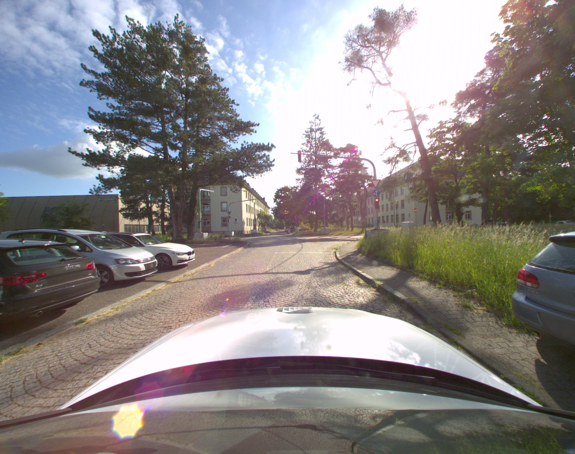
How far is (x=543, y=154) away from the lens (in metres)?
16.3

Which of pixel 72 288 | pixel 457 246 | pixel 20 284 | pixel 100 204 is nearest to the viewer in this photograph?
pixel 20 284

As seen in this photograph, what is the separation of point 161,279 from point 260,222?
62.0 metres

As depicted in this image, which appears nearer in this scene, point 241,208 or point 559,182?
point 559,182

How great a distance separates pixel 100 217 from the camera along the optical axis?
4934cm

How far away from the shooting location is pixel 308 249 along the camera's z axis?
14.4m

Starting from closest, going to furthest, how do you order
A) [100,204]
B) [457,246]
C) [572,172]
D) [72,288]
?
[72,288]
[457,246]
[572,172]
[100,204]

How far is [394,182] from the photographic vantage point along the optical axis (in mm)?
19220

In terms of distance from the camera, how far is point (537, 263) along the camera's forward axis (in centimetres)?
250

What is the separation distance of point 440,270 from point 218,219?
48646 mm

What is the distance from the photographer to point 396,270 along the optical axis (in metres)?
6.75

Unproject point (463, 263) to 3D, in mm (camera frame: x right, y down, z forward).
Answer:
(3980, 869, 4980)

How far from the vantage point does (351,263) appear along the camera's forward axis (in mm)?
8479

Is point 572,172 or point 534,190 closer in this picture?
point 572,172

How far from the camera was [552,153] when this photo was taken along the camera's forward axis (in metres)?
16.0

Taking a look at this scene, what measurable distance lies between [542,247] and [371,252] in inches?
298

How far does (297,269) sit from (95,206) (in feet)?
202

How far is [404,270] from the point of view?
6.61 m

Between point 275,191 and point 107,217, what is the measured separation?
3992 cm

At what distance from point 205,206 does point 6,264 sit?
51.8 metres

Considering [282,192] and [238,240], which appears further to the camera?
[282,192]

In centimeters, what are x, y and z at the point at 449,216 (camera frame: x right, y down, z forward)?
(3665, -220, 4996)

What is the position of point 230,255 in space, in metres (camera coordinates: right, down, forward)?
(-3.83, 1.84, 13.44)
